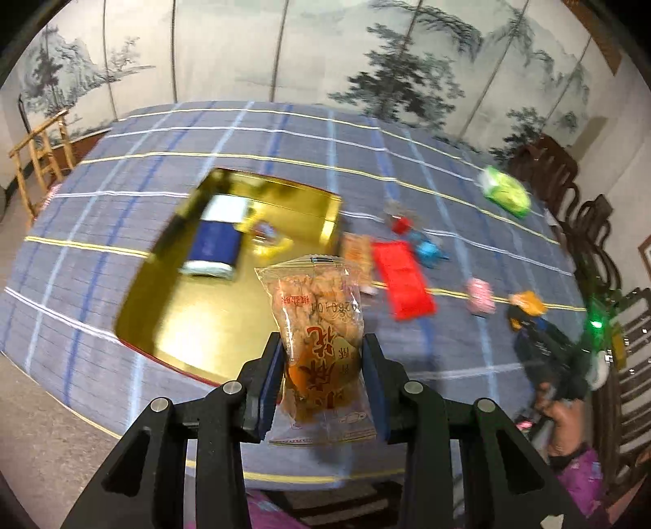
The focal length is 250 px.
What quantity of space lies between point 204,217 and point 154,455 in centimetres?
28.1

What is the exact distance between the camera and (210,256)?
0.251m

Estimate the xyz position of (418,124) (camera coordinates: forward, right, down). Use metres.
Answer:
(1.005, 0.462, -0.749)

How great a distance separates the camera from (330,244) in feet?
0.876

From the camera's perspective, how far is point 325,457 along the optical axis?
0.189 metres

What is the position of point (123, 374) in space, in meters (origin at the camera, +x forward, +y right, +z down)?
(0.181, -0.205, 0.100)

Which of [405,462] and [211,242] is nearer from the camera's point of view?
[405,462]

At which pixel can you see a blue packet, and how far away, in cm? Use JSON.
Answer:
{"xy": [214, 246], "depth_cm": 25.8}

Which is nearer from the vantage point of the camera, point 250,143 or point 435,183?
point 250,143

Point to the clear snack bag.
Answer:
[322, 326]

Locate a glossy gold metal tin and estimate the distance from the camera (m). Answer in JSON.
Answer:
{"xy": [322, 212], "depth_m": 0.320}

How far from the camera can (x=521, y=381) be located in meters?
0.262

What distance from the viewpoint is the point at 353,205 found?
0.360 m

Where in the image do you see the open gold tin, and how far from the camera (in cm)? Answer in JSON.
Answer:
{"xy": [171, 322], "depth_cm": 22.3}

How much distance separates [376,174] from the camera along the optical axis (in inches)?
16.47

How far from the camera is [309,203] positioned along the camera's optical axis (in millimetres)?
312

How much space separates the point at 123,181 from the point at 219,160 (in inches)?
7.22

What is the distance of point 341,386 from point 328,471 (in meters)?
0.148

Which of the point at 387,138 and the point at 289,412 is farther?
the point at 387,138

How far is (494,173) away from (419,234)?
37.2cm

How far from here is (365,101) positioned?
3.008ft
